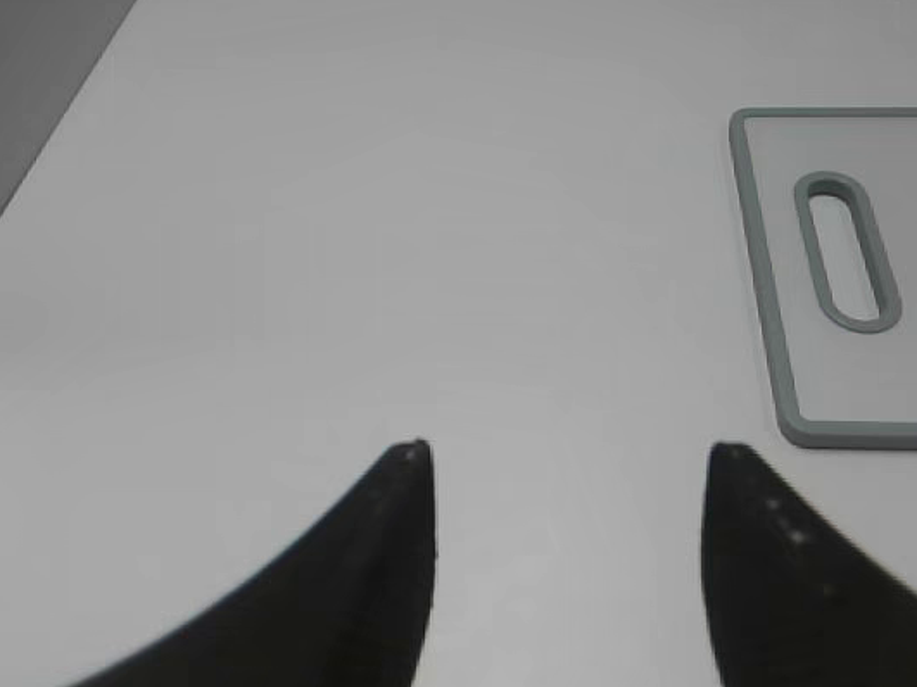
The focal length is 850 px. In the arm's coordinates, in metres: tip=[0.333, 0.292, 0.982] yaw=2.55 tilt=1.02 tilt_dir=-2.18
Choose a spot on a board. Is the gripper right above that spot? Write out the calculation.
Board: at (765, 273)
Where the gripper would land: below the picture
Gap right in the picture ~ 0.111 m
Gap up in the picture ~ 0.224 m
Picture right, in the arm's axes = (cos(yaw), sin(yaw)) = (cos(2.55), sin(2.55)) = (-0.830, 0.558)
Picture up, in the arm's axes = (-sin(yaw), cos(yaw)) = (-0.558, -0.830)
Move = gap right * picture right + gap up * picture up = 0.111 * (-0.830, 0.558) + 0.224 * (-0.558, -0.830) = (-0.217, -0.124) m
Goal = tip + move = (0.333, 0.292) + (-0.217, -0.124) = (0.116, 0.168) m
Length of the move = sqrt((-0.217)**2 + (-0.124)**2) = 0.250 m
Lined up (within 0.02 m)? 0.250 >= 0.02, so no
